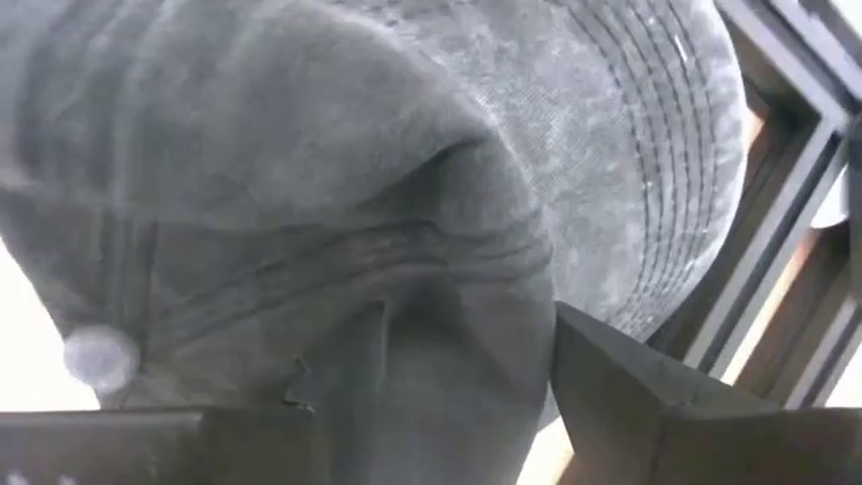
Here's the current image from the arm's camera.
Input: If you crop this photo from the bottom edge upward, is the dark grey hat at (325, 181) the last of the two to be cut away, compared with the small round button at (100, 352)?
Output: yes
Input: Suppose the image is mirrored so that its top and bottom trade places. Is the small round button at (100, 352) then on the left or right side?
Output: left
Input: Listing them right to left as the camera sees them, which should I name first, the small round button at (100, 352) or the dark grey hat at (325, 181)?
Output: the dark grey hat
